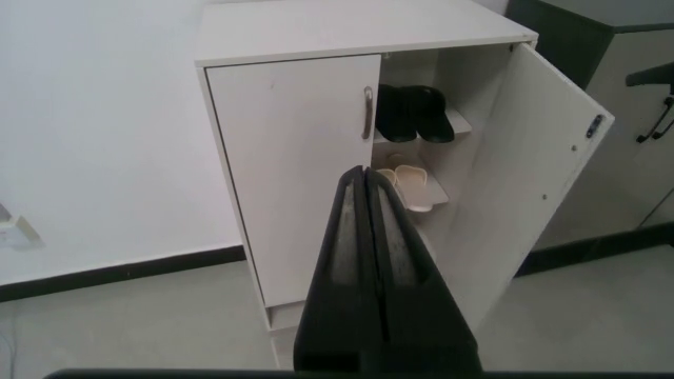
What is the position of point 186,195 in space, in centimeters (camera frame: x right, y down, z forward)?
(-42.9, 0.7, 99.8)

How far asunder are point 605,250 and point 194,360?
1.485 m

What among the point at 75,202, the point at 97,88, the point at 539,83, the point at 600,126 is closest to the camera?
the point at 600,126

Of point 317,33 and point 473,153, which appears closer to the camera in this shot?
point 317,33

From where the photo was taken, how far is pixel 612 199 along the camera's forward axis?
3.393 feet

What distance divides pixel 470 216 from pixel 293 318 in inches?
23.64

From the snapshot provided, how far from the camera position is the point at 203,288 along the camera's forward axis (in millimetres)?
1153

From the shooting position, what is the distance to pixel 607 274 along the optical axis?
127.7 cm

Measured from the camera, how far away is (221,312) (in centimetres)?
110.3

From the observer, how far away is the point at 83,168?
876 millimetres

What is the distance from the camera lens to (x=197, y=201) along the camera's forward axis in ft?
3.360

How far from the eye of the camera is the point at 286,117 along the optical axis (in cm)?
56.2

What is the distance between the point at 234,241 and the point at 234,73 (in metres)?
0.778

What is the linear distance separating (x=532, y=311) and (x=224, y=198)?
42.38 inches

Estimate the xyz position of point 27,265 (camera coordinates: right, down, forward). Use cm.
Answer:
(-93.4, 22.2, 104.5)

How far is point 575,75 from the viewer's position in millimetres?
703

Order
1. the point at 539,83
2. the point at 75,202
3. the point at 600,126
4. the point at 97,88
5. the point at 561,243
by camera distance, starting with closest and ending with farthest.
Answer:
1. the point at 600,126
2. the point at 539,83
3. the point at 97,88
4. the point at 75,202
5. the point at 561,243

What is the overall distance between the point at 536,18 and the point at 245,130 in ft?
2.309

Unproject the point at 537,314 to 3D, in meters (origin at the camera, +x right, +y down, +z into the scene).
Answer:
(0.681, 0.409, 1.157)

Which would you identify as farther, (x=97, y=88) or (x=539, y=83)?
(x=97, y=88)

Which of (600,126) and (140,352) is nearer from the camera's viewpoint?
(600,126)

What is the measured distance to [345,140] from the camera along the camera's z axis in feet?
2.058

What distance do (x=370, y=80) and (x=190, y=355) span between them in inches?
36.80
